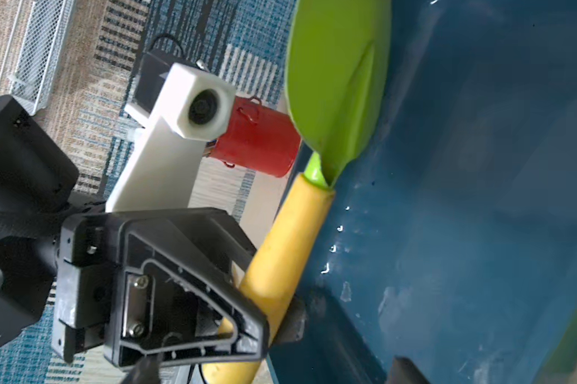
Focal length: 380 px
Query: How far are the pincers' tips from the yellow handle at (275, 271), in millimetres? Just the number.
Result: 71
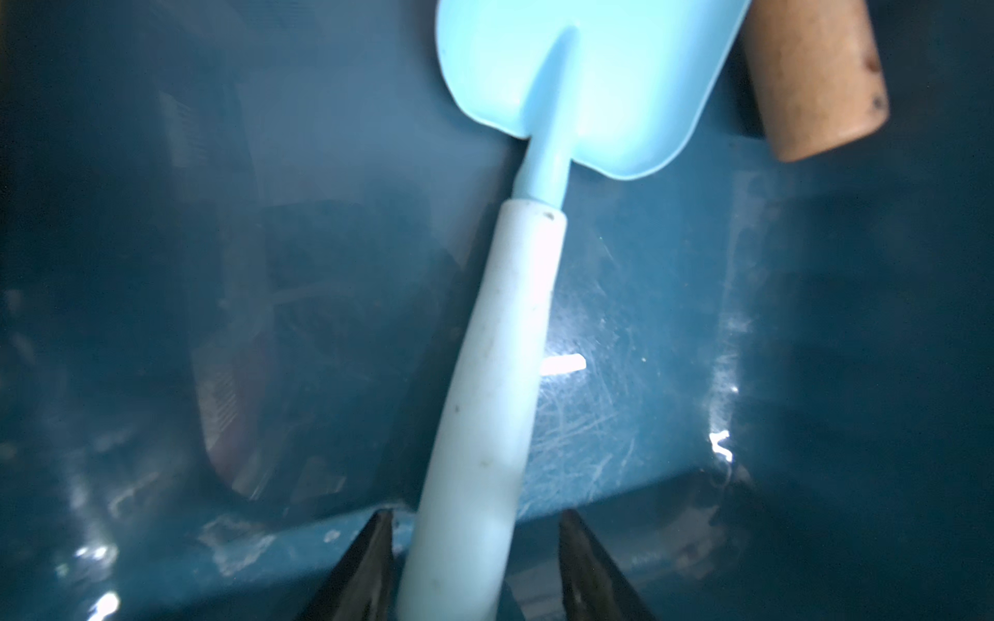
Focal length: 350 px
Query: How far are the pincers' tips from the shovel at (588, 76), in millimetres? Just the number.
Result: 111
